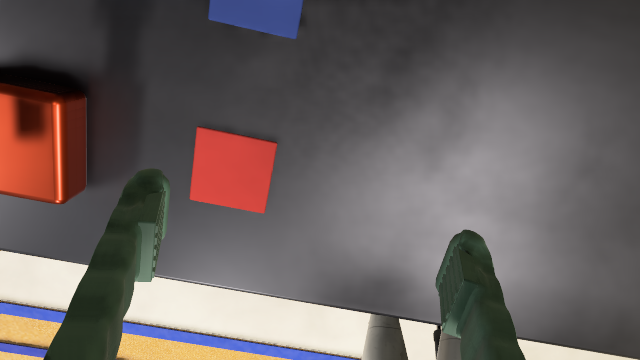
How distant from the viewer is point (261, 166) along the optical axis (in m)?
0.434

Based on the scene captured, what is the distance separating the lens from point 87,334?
0.278 feet

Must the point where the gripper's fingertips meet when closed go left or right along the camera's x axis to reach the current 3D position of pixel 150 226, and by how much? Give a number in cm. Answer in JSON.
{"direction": "left", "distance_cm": 5.3}

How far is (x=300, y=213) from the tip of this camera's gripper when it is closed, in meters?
0.287

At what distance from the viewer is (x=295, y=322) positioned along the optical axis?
5.591 ft

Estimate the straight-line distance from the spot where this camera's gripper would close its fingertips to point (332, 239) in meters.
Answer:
0.304

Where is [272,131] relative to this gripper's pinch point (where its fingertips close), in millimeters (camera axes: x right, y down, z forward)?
(-48, -77, 249)

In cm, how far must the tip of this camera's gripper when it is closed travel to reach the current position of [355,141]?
26.7

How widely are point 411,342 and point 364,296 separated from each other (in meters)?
1.425

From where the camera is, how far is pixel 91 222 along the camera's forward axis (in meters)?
0.463

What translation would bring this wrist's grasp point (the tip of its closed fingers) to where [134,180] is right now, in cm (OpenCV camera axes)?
(-6.9, -2.3, -2.4)

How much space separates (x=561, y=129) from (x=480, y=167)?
9.5cm

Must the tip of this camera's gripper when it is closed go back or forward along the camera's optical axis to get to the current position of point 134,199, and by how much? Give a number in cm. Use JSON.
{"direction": "back", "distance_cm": 3.0}

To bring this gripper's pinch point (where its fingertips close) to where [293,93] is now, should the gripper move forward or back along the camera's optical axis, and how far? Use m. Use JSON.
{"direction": "forward", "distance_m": 0.235}

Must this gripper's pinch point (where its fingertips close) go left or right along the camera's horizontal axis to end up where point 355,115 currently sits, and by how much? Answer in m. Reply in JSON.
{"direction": "right", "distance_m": 0.044}

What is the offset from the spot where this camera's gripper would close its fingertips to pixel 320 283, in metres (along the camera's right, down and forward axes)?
(0.005, 0.111, 0.322)

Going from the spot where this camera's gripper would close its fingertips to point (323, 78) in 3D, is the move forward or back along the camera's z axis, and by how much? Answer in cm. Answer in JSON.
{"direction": "forward", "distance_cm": 22.9}

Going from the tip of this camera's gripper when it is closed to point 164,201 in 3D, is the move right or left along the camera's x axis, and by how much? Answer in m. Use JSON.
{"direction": "left", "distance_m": 0.060}

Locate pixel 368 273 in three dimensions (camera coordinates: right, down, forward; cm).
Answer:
(6.2, 12.0, 49.2)

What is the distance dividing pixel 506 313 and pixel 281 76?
1.091 feet
